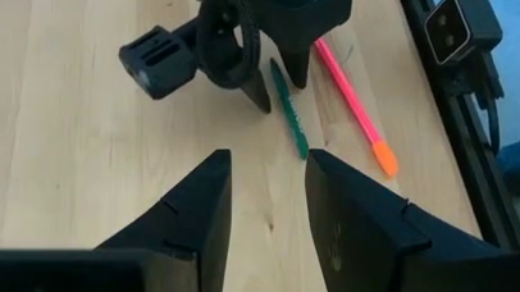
Operator: In this frame rotated by 180 degrees, is the pink pencil seen at [384, 156] to the right or left of the teal crayon seen at [282, 87]?
(A) left
(B) right
Robot: A
Operator: Suppose the pink pencil seen at [384, 156] is to be moved into the teal crayon seen at [282, 87]'s column of the photo. Is the needed shift toward the left?
(A) no
(B) yes
Robot: B
